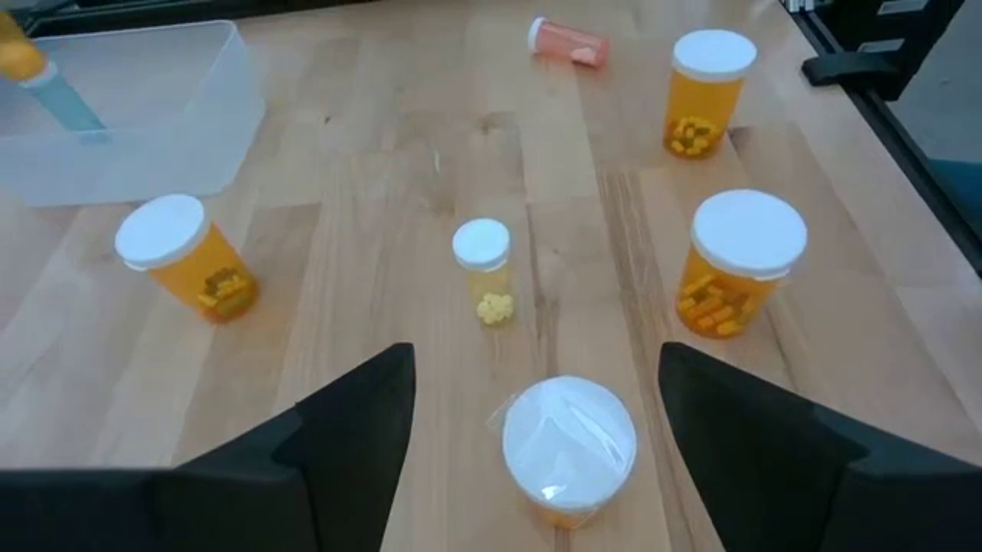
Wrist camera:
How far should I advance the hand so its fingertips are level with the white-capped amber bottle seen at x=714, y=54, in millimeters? 214 mm forward.
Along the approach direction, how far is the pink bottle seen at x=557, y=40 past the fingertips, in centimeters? 34.1 cm forward.
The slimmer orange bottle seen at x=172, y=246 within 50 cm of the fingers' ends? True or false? True
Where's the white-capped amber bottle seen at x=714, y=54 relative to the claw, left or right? Right, that's it.
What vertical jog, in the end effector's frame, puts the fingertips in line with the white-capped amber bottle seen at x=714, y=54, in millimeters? It's 81 mm up.
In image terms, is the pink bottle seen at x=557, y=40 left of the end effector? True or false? False
